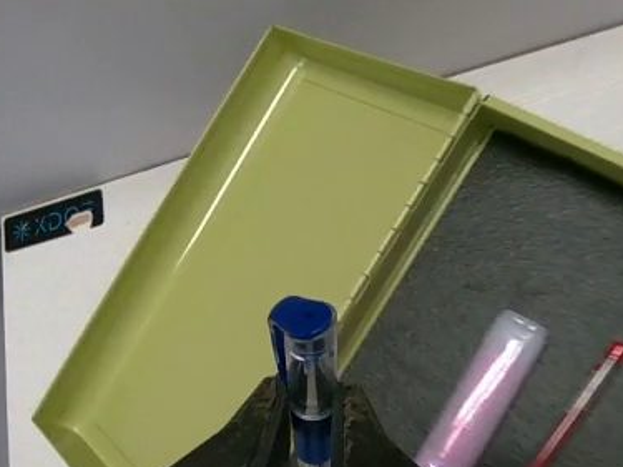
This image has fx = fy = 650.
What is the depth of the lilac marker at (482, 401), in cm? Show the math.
True size ≈ 2.3 cm
Edges: (458, 387), (504, 414)
Size in pixels = √((504 − 458)² + (414 − 387)²) = 53 px
Depth = focal length × true size / size in pixels = 650 × 2.3 / 53 = 28.2 cm
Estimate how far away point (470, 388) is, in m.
0.291
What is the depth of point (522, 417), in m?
0.292
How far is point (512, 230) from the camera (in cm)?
31.0
